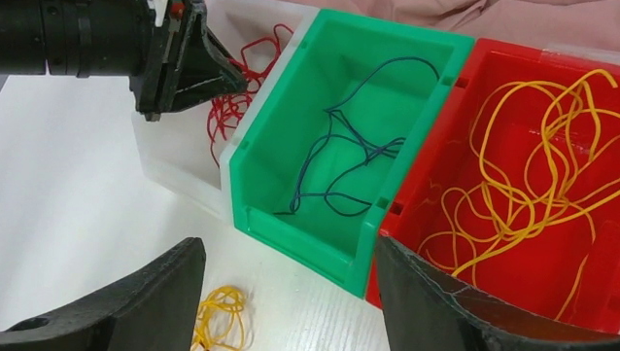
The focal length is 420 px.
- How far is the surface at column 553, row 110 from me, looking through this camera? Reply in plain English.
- The surface at column 553, row 110 lies at roughly 273 millimetres from the camera.
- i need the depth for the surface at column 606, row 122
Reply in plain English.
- The camera sees the surface at column 606, row 122 at a depth of 254 millimetres.
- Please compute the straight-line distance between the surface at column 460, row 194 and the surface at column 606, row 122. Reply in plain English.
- distance from the surface at column 460, row 194 to the surface at column 606, row 122 is roughly 98 millimetres
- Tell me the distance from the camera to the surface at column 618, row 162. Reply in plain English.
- From the viewpoint of this photo, the surface at column 618, row 162 is 270 millimetres away.
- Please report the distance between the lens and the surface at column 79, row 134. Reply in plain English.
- The camera sees the surface at column 79, row 134 at a depth of 501 millimetres.
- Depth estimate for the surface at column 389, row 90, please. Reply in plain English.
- The distance between the lens and the surface at column 389, row 90 is 362 millimetres.
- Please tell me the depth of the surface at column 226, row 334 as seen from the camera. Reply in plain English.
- In this image, the depth of the surface at column 226, row 334 is roughly 338 millimetres.
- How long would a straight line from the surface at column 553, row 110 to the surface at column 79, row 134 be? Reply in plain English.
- In the real scene, the surface at column 553, row 110 and the surface at column 79, row 134 are separated by 491 millimetres, point to point.
